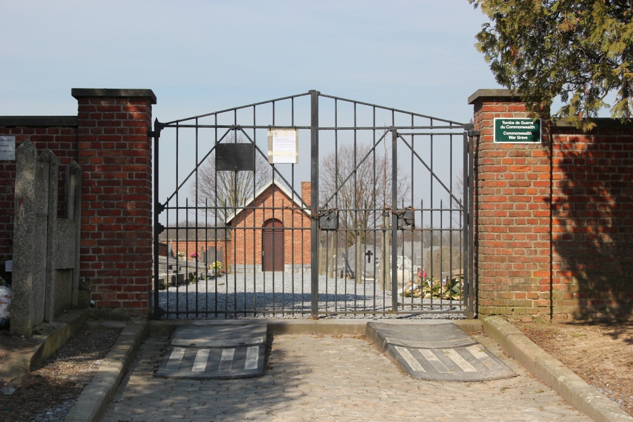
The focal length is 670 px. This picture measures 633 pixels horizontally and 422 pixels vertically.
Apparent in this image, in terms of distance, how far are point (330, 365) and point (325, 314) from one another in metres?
2.04

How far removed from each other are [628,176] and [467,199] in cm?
200

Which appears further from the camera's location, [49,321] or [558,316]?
[558,316]

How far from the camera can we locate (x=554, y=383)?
6121mm

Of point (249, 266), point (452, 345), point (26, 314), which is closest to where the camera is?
point (26, 314)

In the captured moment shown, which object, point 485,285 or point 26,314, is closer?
point 26,314

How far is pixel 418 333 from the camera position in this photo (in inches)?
322

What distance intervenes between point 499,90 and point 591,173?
61.1 inches

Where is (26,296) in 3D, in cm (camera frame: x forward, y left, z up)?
(626, 271, -80)

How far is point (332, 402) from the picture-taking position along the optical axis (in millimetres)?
5703

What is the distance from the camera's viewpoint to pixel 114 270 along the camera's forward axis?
8188 mm

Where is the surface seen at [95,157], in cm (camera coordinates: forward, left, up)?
(818, 269, 66)

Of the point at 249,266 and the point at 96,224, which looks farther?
the point at 249,266

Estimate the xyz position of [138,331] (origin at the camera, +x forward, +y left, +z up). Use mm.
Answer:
(7715, 2045, -1393)

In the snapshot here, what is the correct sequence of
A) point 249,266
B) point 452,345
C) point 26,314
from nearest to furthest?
1. point 26,314
2. point 452,345
3. point 249,266

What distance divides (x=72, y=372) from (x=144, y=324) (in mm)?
2087

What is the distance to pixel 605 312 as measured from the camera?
331 inches

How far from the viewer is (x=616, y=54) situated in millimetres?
6066

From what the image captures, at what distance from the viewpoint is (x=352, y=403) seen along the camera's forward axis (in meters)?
5.70

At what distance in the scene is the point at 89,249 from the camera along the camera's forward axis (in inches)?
322

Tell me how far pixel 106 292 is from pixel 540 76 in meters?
5.59

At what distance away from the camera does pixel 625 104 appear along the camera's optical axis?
6.28m

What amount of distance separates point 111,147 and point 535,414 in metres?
5.64
